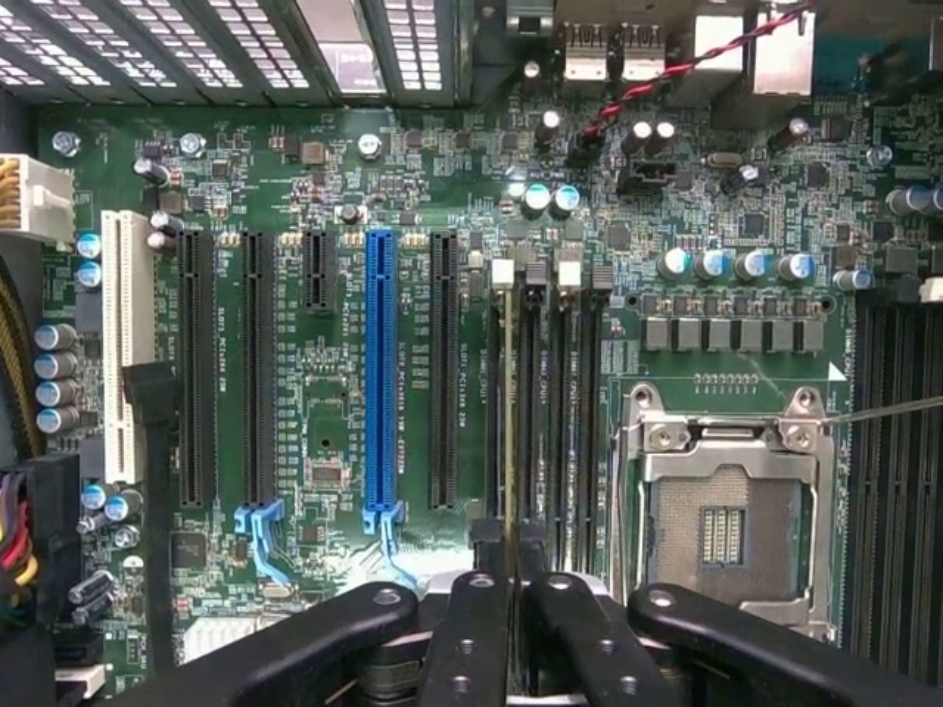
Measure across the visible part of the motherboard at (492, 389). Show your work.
Physical size ~ 26.6 cm
Edges: (72, 400), (852, 380)
Size in the image = sqrt((852 - 72)**2 + (400 - 380)**2) = 780 px
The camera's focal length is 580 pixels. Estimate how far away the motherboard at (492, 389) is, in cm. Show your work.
Depth = focal length * physical size / size in the image = 580 * 26.6 / 780 = 19.8 cm
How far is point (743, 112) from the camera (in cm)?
17.9
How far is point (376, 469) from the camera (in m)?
0.19
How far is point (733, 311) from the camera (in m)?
0.19
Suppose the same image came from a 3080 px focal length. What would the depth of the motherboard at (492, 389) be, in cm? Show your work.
Depth = focal length * physical size / size in the image = 3080 * 26.6 / 780 = 105.0 cm
